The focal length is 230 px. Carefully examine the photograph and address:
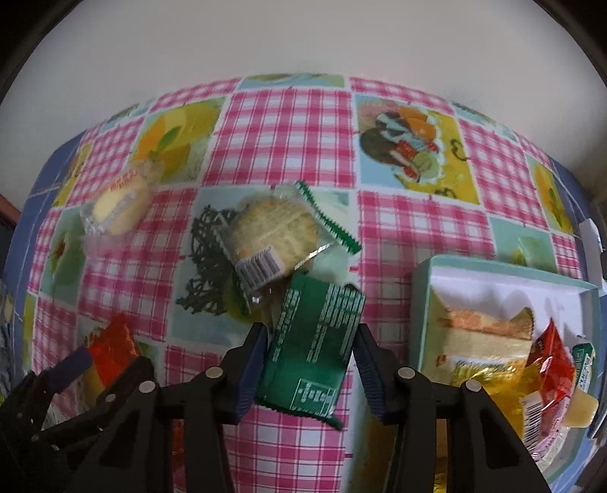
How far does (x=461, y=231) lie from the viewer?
0.158 meters

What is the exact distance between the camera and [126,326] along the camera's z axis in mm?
134

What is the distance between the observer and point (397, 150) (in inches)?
6.92

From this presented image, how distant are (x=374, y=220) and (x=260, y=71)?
232 mm

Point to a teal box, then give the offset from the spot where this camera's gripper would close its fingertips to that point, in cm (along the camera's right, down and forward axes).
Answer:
(421,288), offset (6.2, -2.4, -1.2)

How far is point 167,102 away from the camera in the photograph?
0.203 m

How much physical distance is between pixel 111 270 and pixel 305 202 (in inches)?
6.91

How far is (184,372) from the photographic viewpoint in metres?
0.127

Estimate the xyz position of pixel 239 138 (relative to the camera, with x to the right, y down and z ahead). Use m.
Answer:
(-0.061, -0.114, 0.181)

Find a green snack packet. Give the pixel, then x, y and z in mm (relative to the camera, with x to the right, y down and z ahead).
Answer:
[311, 345], at (2, 34, 98)

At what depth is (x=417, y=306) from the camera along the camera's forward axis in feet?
0.392

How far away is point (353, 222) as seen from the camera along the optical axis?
0.159 metres

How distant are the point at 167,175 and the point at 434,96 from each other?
312mm

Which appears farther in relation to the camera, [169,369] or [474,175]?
[474,175]

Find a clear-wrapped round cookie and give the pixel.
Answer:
(273, 235)

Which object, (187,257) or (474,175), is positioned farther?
(474,175)

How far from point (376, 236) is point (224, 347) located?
0.409ft

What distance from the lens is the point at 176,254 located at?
15.3cm

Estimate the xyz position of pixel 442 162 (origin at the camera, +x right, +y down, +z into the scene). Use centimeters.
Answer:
(12.6, -9.6, 17.5)

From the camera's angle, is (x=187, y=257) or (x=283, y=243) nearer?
(x=283, y=243)
